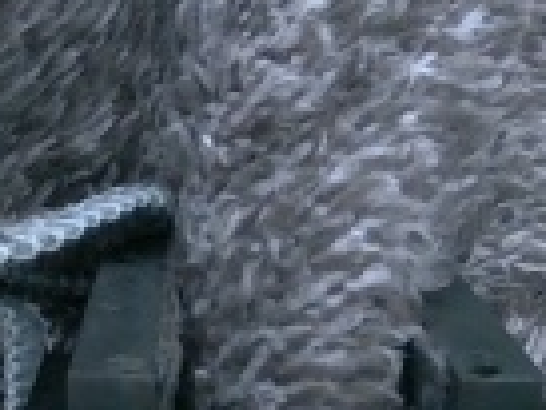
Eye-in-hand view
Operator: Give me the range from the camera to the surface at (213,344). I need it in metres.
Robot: 0.083 metres
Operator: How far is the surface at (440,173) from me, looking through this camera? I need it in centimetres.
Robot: 8.5 centimetres
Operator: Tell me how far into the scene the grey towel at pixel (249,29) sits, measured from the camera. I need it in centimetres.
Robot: 8.4 centimetres
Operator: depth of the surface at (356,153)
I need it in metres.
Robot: 0.083 metres
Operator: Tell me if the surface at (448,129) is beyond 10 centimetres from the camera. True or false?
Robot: False
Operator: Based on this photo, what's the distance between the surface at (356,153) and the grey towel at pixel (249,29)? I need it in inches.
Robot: 0.6 inches
